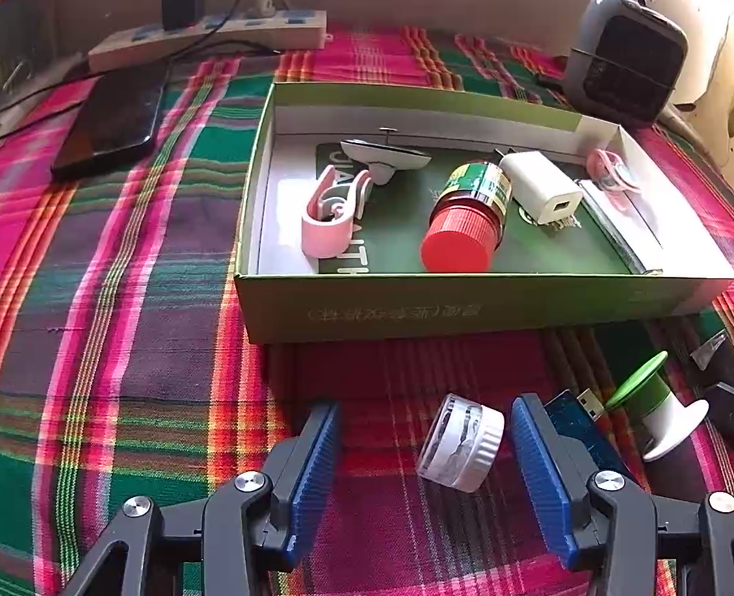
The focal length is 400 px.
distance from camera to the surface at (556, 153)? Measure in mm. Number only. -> 247
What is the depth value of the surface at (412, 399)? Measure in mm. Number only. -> 137
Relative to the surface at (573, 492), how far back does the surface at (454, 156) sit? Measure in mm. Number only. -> 158
